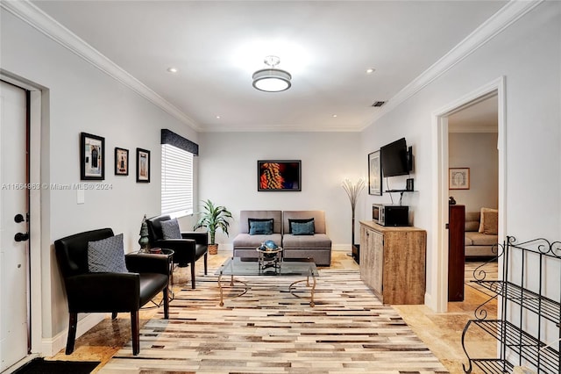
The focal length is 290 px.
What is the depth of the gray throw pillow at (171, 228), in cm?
392.2
